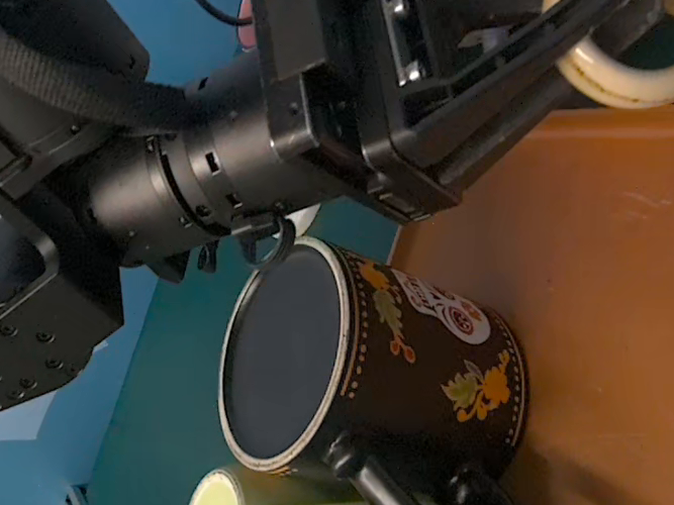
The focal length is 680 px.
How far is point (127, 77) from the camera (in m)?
0.224
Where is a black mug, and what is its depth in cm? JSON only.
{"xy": [370, 373], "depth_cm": 27.8}
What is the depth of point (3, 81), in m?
0.206
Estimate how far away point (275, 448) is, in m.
0.292
